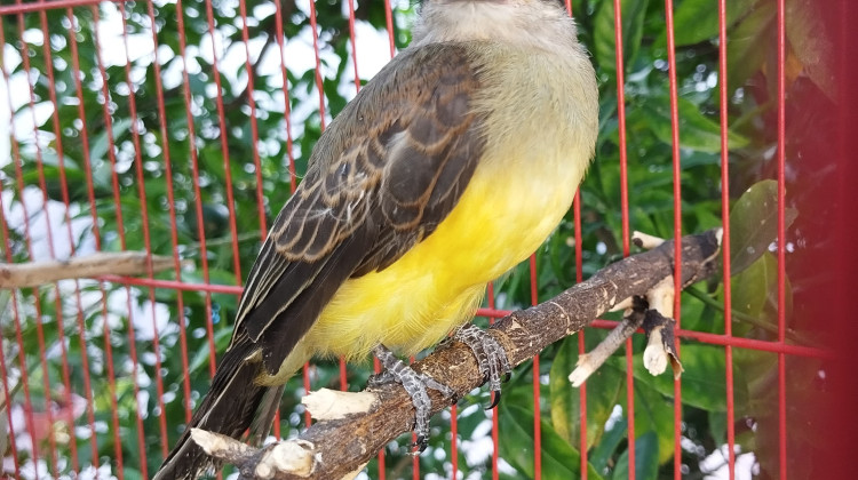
Depth estimate for the horizontal metal bar at (683,333), please. In meters, please.
I'd say 0.379 m.

How far from the camera would you say the vertical metal bar at (28,237) is? In meters, please.
It's roughly 0.482 m from the lens.

Calculate the distance from pixel (375,290) to the vertical metal bar at (28,237). In meters, please.
They're about 0.183 m apart.

Taking depth into account, what's the distance between the horizontal metal bar at (683,333) and pixel (281,246)? In meters, please.
I get 0.121 m.

distance camera pixel (851,312)
In meters, please.
Its depth is about 0.195 m.

